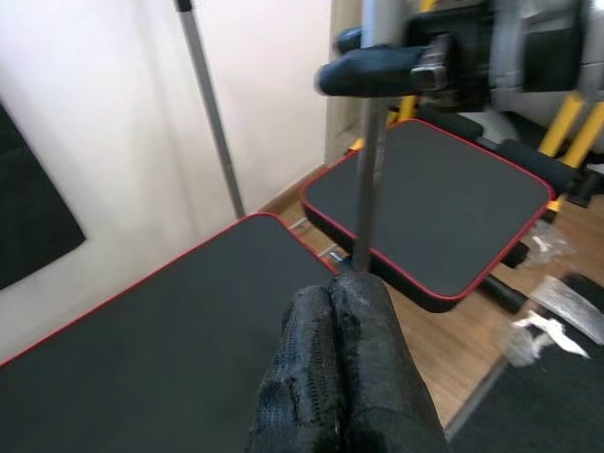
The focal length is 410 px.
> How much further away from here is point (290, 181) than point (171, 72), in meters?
~0.427 m
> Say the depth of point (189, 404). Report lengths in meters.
~0.402 m
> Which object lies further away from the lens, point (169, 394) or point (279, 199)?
point (279, 199)
